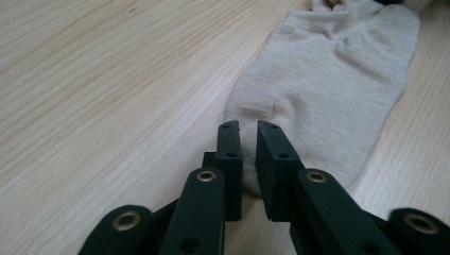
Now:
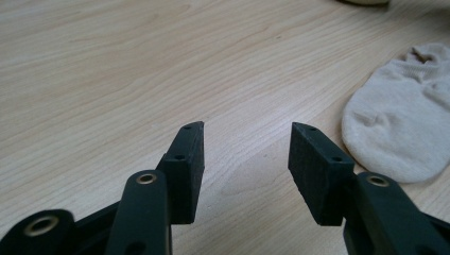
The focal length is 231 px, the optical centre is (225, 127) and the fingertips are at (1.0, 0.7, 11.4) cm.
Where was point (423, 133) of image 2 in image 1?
[336, 117]
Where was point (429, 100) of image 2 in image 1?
[342, 62]
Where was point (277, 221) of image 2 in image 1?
out of view
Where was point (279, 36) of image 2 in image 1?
[134, 8]
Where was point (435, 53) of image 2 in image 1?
out of view
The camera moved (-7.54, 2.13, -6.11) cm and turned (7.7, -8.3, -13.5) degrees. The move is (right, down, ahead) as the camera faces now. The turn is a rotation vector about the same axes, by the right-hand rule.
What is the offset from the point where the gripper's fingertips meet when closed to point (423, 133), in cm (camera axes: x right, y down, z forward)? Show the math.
In image 1: (336, 117)
Lens distortion: small
Corrected for the turn = (336, 117) rotated by (-7.7, 8.3, 13.5) degrees = (377, 181)
Disparity in y = 181 - 133 = 48 px
Pixels from centre = 181 - 127 = 54 px
Depth = (focal length * move down - pixels from centre * move ahead) / disparity = (231 * 2.13 - 54 * (-6.11)) / 48 = (492.03 - (-329.94)) / 48 = 821.97 / 48 = 17.1 cm
Right of the camera: about 14.9 cm
Down from the camera: about 0.4 cm
From the fingertips = (right, down, depth) - fingertips = (14.9, 0.4, 17.1) - (1.0, 0.7, 11.4) = (13.9, -0.3, 5.7) cm
Between the fingers? no
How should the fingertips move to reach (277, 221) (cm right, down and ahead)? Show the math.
In image 1: out of view, so can't triangulate
Estimated depth: about 13.8 cm
Right of the camera = (x - centre x) * depth / focal length = (277 - 225) * 13.8 / 231 = 3.1 cm
Down from the camera = (y - centre y) * depth / focal length = (221 - 127) * 13.8 / 231 = 5.6 cm
From the fingertips = (right, down, depth) - fingertips = (3.1, 5.6, 13.8) - (1.0, 0.7, 11.4) = (2.1, 4.9, 2.4) cm
Between the fingers? no
